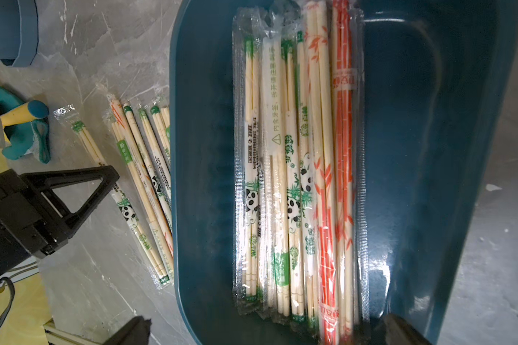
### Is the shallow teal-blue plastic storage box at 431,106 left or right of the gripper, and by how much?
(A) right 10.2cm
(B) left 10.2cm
A

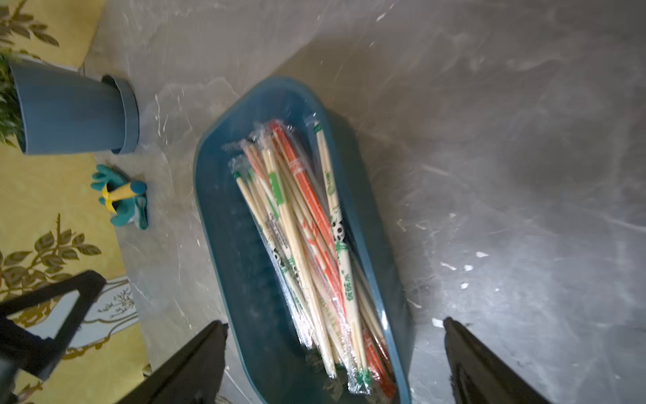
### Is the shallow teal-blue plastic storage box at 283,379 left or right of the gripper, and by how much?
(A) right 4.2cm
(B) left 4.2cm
B

